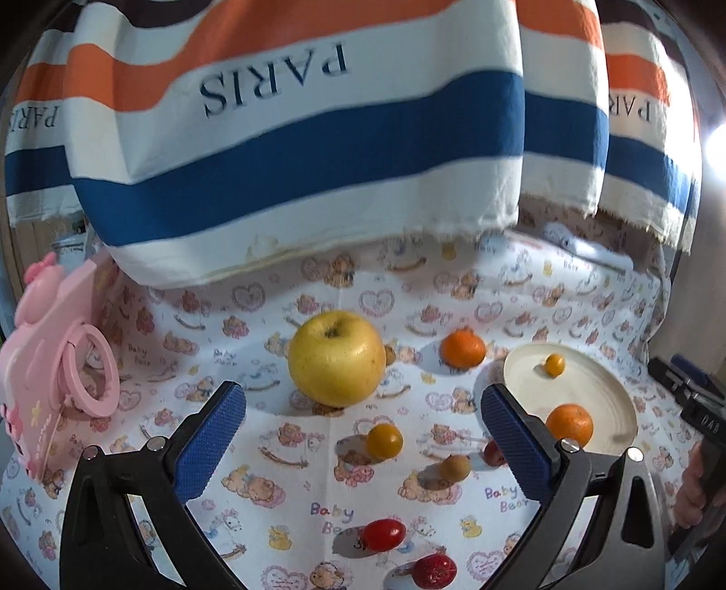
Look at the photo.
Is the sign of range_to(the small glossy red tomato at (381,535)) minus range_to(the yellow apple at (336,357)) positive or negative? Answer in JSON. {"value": "negative"}
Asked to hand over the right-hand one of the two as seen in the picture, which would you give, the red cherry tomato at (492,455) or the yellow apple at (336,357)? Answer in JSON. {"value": "the red cherry tomato"}
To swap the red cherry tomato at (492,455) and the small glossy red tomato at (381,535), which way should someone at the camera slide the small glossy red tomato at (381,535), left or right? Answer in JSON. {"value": "right"}
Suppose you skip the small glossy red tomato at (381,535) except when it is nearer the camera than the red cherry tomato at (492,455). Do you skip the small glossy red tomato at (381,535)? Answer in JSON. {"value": "no"}
